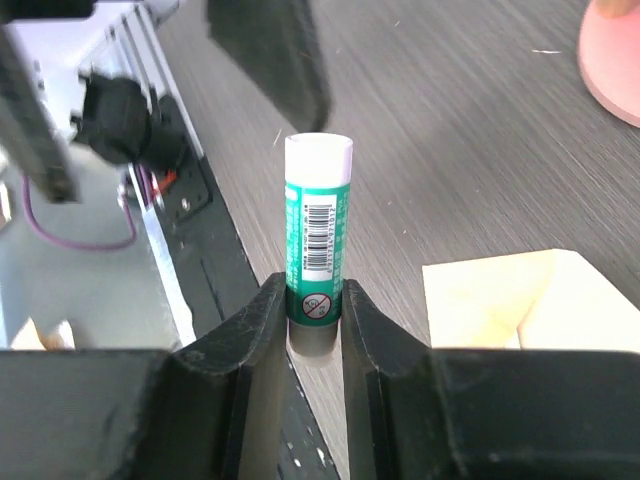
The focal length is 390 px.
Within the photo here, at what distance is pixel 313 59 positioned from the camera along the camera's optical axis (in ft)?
0.380

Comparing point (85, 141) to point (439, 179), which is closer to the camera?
point (439, 179)

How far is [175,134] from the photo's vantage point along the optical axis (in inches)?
20.51

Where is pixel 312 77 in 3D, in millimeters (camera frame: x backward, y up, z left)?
(-116, 48, 3)

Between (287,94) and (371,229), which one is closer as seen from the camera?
(287,94)

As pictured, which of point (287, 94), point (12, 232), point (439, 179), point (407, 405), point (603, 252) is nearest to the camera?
point (407, 405)

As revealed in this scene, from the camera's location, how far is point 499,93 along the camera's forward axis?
1.232 ft

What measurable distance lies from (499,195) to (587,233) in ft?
0.252

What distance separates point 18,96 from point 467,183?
358 mm

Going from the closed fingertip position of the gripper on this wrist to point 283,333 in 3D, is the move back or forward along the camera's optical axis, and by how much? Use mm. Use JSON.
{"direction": "back", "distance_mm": 22}

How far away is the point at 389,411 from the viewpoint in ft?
0.176

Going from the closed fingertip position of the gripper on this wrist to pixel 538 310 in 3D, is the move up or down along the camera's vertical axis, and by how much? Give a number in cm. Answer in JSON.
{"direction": "down", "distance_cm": 4.2}

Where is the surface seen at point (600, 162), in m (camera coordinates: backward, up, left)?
(-0.330, 0.066, -0.238)

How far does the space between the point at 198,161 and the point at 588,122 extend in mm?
437

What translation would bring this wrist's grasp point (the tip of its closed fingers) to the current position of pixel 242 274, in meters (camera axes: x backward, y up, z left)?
(-0.311, -0.023, 0.090)

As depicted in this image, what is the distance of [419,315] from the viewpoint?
1.214 ft

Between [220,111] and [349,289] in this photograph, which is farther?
[220,111]

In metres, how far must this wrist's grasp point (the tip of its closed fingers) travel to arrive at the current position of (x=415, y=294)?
0.247

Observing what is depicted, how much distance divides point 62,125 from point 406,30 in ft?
1.223

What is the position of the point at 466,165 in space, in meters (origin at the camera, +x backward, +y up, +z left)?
(-0.376, 0.072, -0.140)

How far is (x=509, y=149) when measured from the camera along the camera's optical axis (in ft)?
1.189

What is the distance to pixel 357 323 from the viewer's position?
9.7cm

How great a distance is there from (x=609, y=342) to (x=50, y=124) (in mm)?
377

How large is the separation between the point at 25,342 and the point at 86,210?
0.205m

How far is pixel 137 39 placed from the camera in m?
0.624

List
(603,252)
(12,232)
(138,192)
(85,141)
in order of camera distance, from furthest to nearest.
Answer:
(12,232), (138,192), (85,141), (603,252)

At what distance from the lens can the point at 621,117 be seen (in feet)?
1.037
